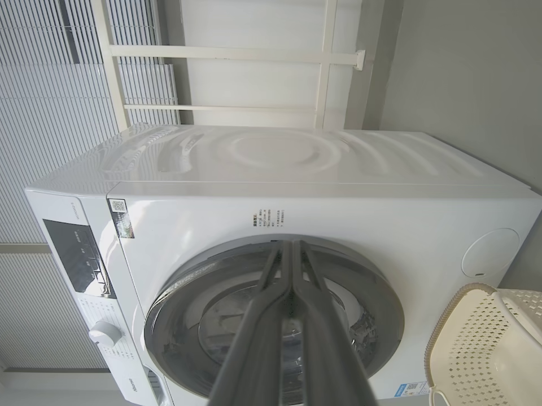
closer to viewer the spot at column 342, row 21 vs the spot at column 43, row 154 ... The spot at column 342, row 21.
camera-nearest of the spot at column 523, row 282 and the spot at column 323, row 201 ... The spot at column 323, row 201.
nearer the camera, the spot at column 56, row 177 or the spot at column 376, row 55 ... The spot at column 56, row 177.
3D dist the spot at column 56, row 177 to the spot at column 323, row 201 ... 0.407 meters.
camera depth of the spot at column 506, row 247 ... 0.460 meters.
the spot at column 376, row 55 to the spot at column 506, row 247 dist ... 0.847 meters.
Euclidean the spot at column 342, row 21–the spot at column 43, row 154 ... 1.561 meters.
